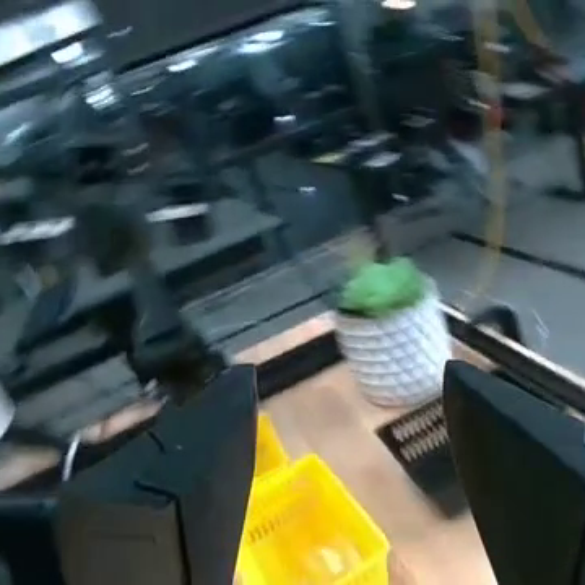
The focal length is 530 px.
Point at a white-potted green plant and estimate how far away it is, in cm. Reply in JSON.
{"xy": [395, 342], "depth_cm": 61.9}
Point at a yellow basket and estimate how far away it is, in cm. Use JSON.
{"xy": [316, 543], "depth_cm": 50.4}
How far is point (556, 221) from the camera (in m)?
3.24
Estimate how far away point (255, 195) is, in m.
3.73
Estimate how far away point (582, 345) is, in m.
2.06
